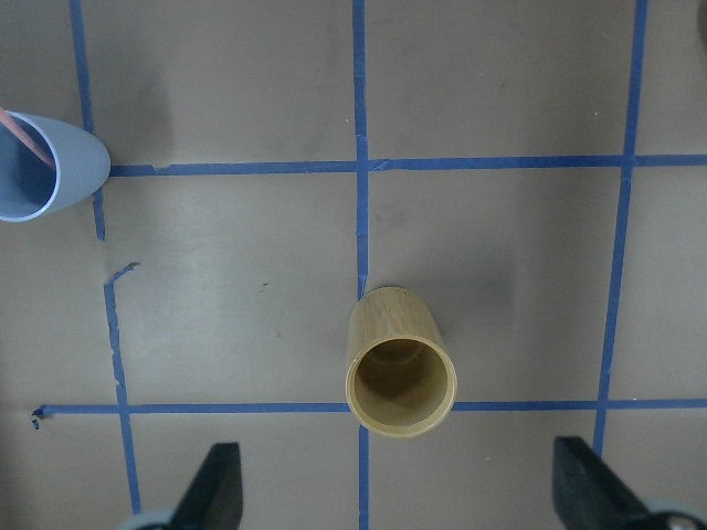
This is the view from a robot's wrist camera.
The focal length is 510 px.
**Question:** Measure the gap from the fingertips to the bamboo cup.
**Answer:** 303 mm

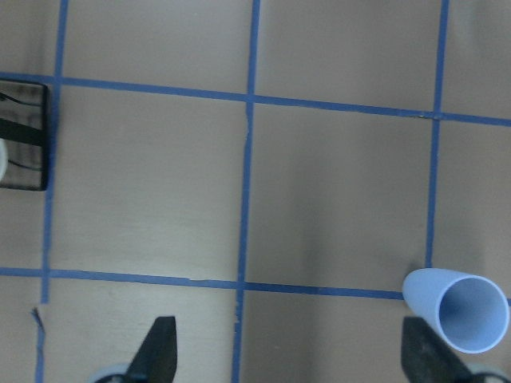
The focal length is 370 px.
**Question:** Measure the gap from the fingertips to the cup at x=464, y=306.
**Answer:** 394 mm

